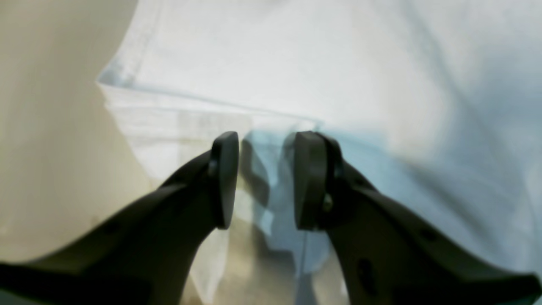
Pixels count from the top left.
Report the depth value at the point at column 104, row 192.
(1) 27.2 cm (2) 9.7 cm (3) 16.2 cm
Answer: (3)
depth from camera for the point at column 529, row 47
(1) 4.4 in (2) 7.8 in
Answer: (1)
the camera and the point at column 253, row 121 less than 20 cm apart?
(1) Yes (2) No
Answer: (1)
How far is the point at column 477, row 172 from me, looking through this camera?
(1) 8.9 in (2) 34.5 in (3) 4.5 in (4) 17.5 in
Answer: (3)
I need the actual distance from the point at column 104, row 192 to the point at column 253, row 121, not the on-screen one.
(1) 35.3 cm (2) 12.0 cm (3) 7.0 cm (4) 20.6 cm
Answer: (2)
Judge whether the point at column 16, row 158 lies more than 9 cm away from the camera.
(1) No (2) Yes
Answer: (2)
